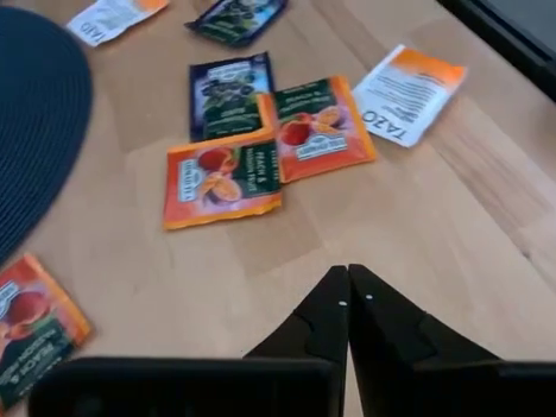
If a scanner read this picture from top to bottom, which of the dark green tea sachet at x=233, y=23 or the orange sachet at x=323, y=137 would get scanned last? The orange sachet.
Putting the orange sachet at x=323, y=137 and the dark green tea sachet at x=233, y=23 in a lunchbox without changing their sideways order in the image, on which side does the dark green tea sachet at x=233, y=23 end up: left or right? Left.
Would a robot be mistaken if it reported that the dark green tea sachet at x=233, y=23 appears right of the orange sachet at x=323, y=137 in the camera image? Yes.
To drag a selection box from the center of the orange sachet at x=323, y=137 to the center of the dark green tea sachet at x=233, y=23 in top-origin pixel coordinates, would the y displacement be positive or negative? Negative.
